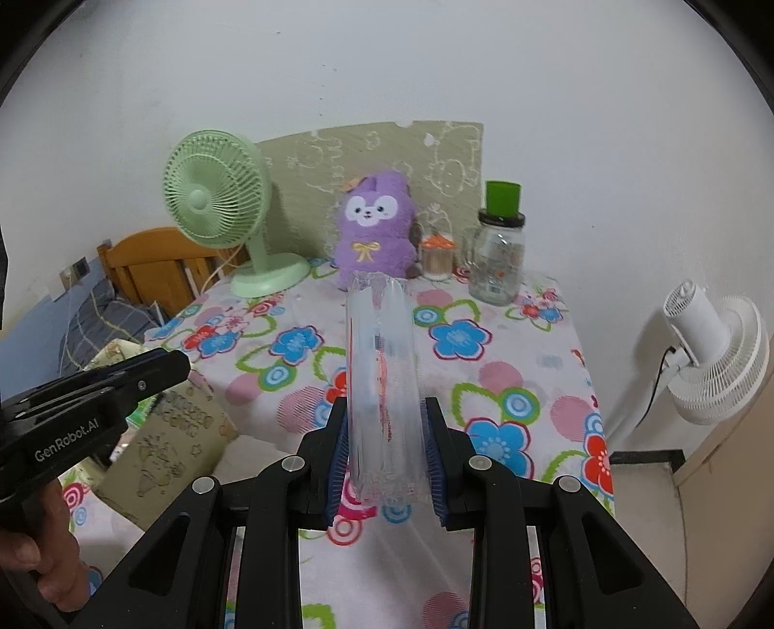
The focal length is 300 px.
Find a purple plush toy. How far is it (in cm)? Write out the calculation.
Location: (377, 210)
Edge pixels: (339, 230), (409, 230)
Size in the image = 409 - 339 = 70 px
Real size ~ 11.7 cm
Distance from the camera = focal length * real size / size in the image = 300 * 11.7 / 70 = 50.1 cm
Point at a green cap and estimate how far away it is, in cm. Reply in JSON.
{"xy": [503, 195], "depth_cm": 35.5}
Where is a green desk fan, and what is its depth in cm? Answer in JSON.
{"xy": [216, 173], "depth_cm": 34.7}
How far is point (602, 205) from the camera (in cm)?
41.0
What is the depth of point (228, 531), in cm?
6.1
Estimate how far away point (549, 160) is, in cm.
40.3
